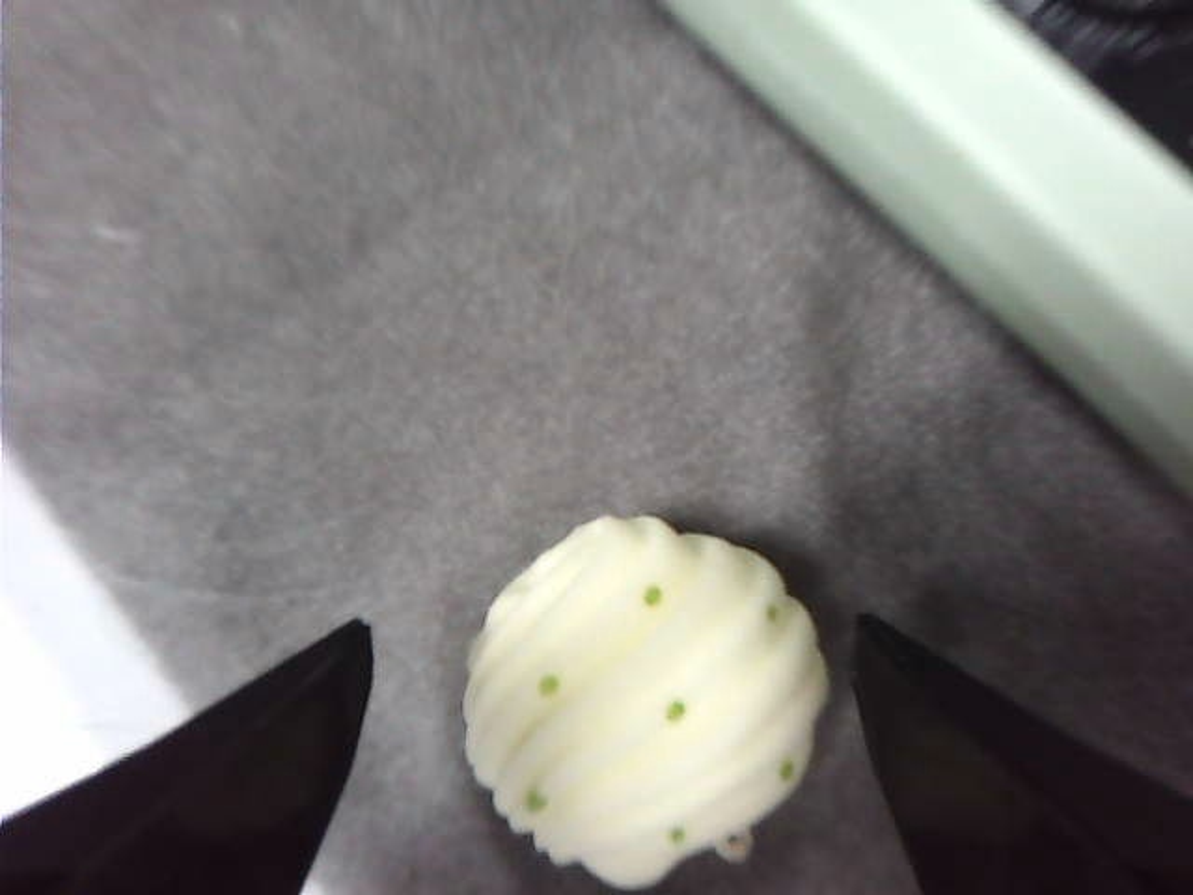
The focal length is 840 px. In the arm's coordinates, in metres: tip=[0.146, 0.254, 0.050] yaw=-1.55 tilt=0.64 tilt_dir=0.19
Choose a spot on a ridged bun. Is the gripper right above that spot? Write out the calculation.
Ridged bun: at (644, 700)
Where the gripper would land: (618, 646)
Gap right in the picture ≈ 0.005 m
Gap up in the picture ≈ -0.007 m
Picture right, in the arm's axes = (cos(yaw), sin(yaw)) = (cos(-1.55), sin(-1.55)) = (0.021, -1.000)
Picture up, in the arm's axes = (-sin(yaw), cos(yaw)) = (1.000, 0.021)
Move = gap right * picture right + gap up * picture up = 0.005 * (0.021, -1.000) + (-0.007) * (1.000, 0.021) = (-0.007, -0.005) m
New position = tip + move = (0.146, 0.254) + (-0.007, -0.005) = (0.139, 0.249) m
Distance to move = sqrt((-0.007)^2 + (-0.005)^2) = 0.009 m
Lined up (within 0.02 m)? 0.009 < 0.02, so yes
